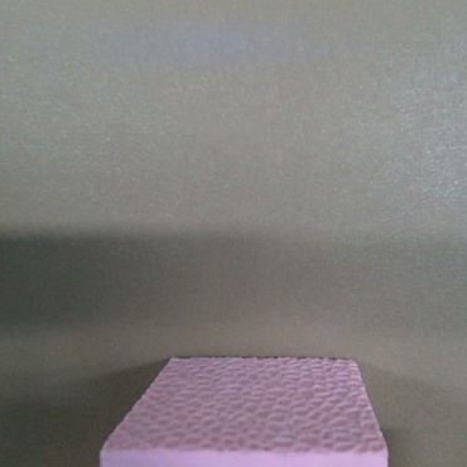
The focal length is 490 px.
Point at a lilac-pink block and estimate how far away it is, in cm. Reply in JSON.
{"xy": [250, 441], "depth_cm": 10.0}
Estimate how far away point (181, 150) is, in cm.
15.1
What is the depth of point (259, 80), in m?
0.148
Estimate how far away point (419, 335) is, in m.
0.158
